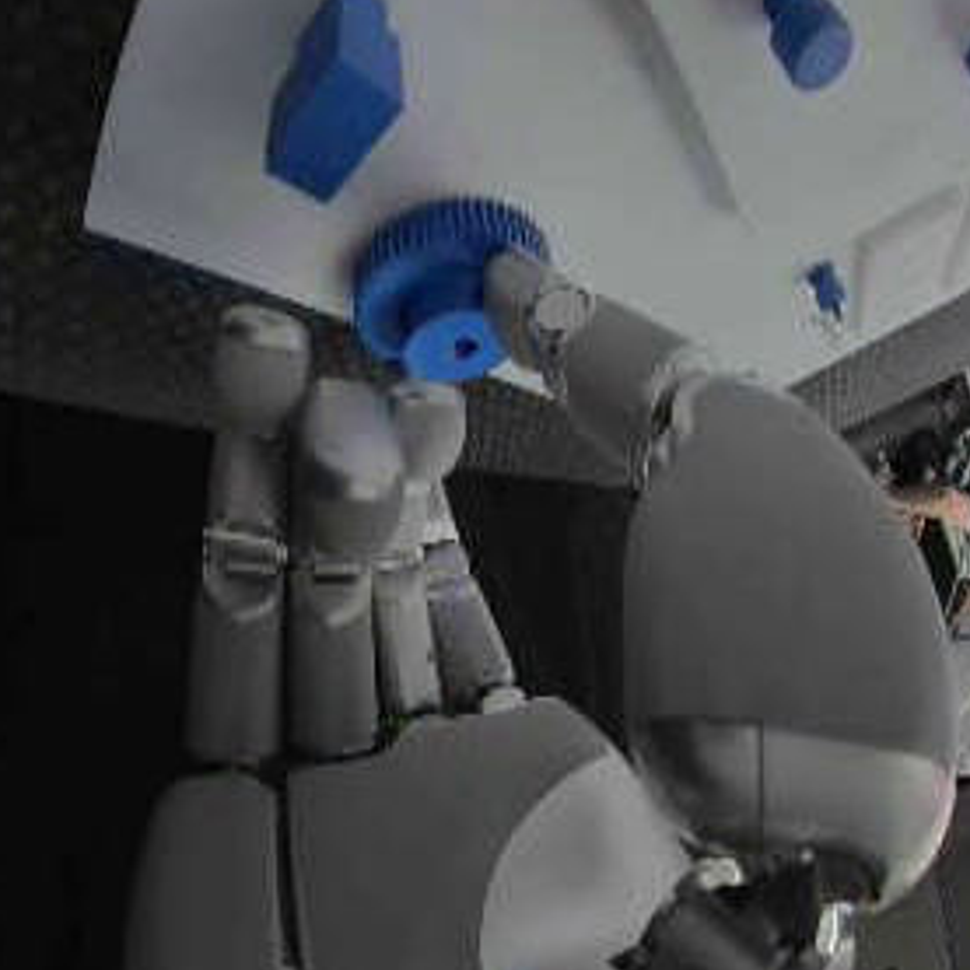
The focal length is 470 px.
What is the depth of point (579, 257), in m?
0.147
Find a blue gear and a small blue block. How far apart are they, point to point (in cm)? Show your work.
Blue gear: pixel (418, 302), depth ~ 12.4 cm
Small blue block: pixel (344, 85), depth ~ 5.5 cm
Offset in the image plane ~ 1.1 cm
Depth offset = 12.4 - 5.5 = 6.9 cm
Distance = sqrt(offset in the image plane**2 + depth offset**2) = sqrt(1.1**2 + 6.9**2) = 7.0 cm
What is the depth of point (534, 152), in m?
0.107
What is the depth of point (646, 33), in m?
0.083
